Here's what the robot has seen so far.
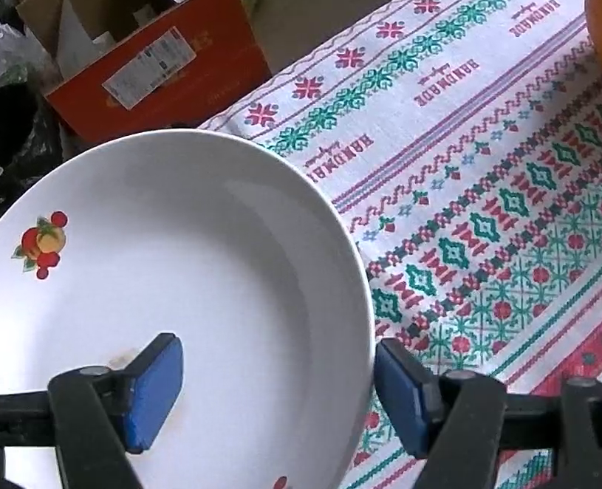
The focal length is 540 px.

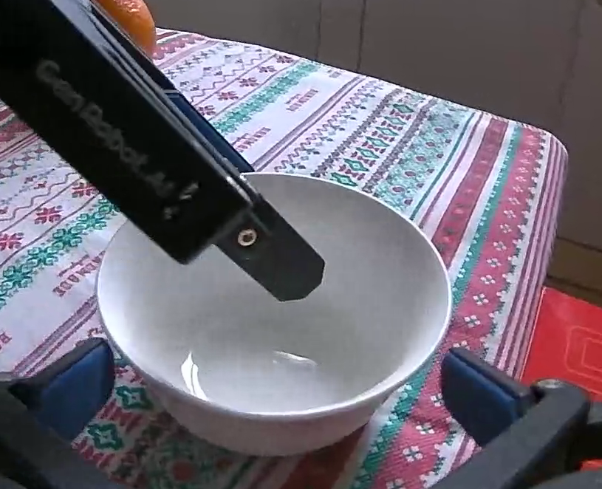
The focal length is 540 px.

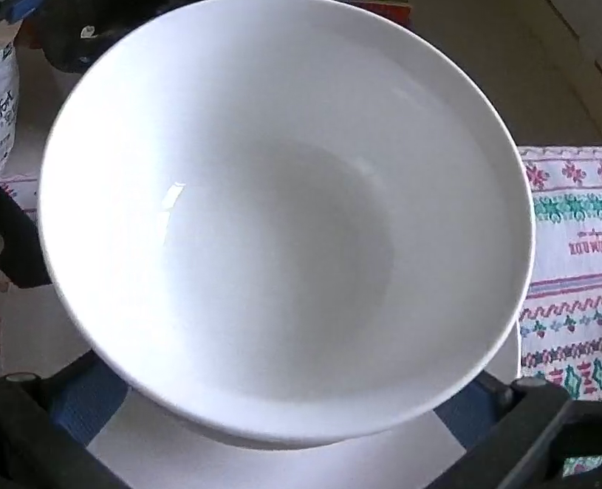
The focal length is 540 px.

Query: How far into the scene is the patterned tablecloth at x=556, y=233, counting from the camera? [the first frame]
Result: 20.7 centimetres
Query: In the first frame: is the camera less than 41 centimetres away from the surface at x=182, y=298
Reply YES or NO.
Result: YES
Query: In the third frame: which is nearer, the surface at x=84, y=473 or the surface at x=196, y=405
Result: The surface at x=84, y=473
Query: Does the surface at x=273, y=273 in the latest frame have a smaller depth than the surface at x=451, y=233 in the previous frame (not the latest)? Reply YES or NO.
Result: YES
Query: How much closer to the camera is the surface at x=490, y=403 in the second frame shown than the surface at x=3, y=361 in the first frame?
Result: 7.8 centimetres
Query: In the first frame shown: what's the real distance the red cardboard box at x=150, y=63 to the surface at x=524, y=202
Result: 62.0 centimetres
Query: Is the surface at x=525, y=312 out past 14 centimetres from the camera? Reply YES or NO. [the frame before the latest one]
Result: YES
